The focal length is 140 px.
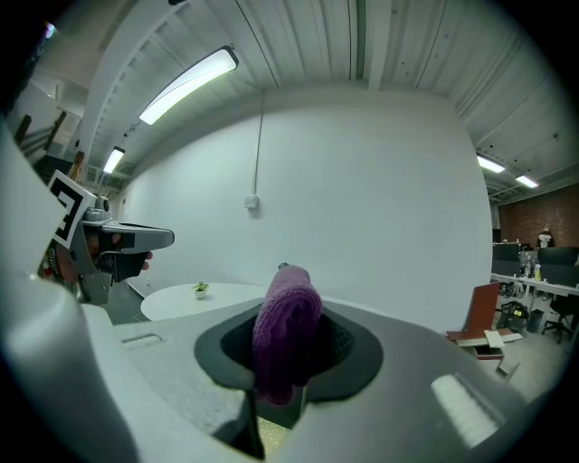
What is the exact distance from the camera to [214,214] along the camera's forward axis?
39.61 inches

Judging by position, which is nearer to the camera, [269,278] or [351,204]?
[351,204]

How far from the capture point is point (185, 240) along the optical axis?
3.539 ft

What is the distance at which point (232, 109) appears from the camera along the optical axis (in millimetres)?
1081

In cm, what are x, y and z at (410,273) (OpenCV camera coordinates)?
(72.0, 25.4, 63.7)

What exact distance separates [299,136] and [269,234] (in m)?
0.742

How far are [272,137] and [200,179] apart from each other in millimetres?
746

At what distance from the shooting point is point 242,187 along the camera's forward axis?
0.957 metres

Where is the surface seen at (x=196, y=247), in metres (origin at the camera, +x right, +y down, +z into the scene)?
(-0.790, 0.140, 1.035)

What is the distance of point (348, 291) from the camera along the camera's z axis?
2.382ft

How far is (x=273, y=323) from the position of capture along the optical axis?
0.070 meters

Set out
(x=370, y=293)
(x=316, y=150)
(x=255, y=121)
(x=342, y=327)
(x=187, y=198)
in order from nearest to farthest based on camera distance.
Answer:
(x=342, y=327)
(x=370, y=293)
(x=316, y=150)
(x=255, y=121)
(x=187, y=198)

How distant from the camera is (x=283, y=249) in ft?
2.777

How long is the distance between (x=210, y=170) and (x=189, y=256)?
2.586ft

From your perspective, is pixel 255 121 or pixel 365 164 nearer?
pixel 365 164

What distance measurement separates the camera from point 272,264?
33.79 inches

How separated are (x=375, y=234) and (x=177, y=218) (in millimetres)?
1660
